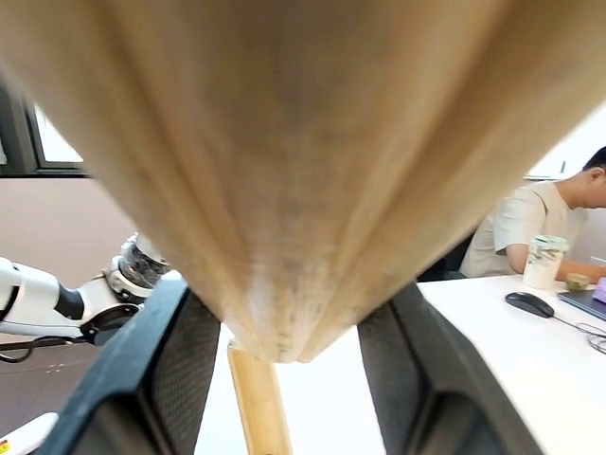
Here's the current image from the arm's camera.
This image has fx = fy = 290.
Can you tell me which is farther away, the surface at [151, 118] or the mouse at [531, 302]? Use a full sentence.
Of the two, the surface at [151, 118] and the mouse at [531, 302], the farther is the mouse at [531, 302].
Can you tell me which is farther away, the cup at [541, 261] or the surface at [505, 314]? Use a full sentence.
Of the two, the cup at [541, 261] and the surface at [505, 314], the farther is the cup at [541, 261].
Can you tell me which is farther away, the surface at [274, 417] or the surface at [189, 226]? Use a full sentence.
Of the two, the surface at [274, 417] and the surface at [189, 226], the farther is the surface at [274, 417].
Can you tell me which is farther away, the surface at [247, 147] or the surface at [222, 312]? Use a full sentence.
Of the two, the surface at [247, 147] and the surface at [222, 312], the farther is the surface at [222, 312].
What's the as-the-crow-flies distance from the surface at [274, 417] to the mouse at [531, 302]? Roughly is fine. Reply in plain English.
Straight-line distance, the surface at [274, 417] to the mouse at [531, 302]: 78 centimeters.
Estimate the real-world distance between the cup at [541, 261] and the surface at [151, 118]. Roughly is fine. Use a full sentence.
The surface at [151, 118] lies at a distance from the cup at [541, 261] of about 100 centimeters.
